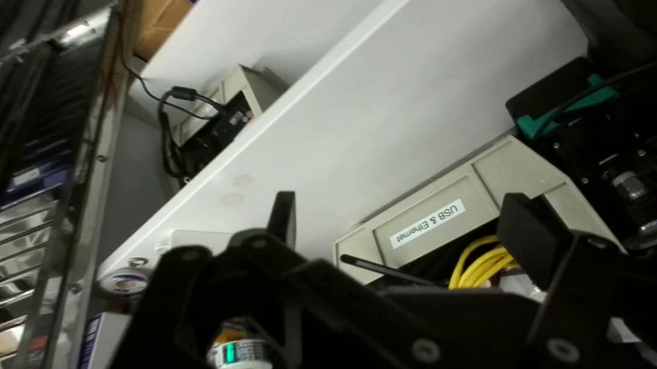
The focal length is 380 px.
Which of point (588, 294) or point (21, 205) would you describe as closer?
point (588, 294)

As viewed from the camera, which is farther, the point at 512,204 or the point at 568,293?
the point at 512,204

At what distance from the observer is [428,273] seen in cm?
32.2

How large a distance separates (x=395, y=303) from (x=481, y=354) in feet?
0.065

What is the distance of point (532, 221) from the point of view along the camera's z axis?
0.447 ft

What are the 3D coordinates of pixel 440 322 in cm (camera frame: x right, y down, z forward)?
(2.4, 3.0, 8.3)

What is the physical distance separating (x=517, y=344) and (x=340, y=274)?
0.040 meters

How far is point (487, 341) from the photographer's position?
0.261ft

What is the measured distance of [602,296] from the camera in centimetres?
8.5

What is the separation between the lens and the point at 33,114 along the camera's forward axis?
591 millimetres

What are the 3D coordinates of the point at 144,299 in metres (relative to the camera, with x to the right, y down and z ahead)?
(-0.044, 0.027, 0.089)

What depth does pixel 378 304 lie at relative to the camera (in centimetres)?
8.1

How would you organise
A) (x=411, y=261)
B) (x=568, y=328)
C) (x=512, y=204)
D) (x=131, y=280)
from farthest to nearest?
1. (x=131, y=280)
2. (x=411, y=261)
3. (x=512, y=204)
4. (x=568, y=328)

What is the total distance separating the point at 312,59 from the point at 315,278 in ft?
1.979

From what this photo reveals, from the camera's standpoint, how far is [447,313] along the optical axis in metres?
0.088

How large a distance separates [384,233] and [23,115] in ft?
1.962

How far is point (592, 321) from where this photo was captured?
0.075 meters
